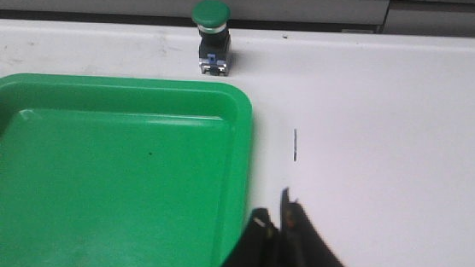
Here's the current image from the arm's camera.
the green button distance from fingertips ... 13 inches
